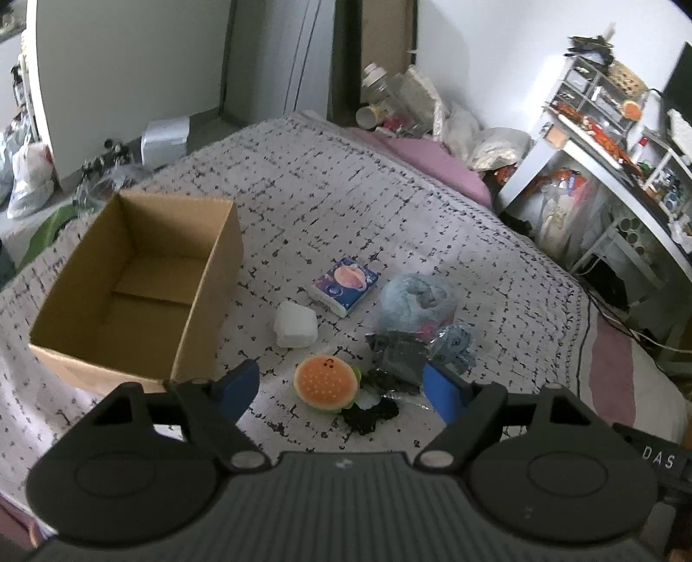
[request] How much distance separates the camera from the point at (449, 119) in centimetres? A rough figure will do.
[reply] 71 cm.
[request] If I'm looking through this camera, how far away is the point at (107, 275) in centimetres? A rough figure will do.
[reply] 29 cm.
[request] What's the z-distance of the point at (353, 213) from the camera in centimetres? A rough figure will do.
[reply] 48 cm.
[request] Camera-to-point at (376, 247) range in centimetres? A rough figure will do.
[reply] 44 cm.
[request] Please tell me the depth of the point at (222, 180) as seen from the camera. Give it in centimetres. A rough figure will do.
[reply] 46 cm.
